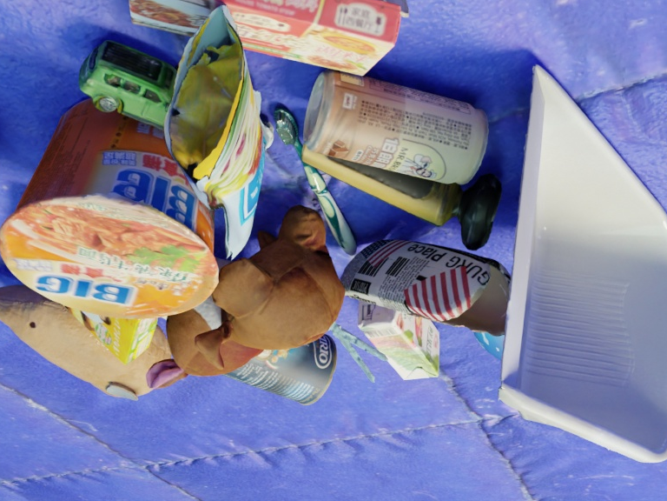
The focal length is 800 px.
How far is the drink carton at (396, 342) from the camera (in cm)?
77.5
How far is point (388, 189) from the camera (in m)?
0.565
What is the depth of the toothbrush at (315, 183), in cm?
63.8
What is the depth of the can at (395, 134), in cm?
54.5
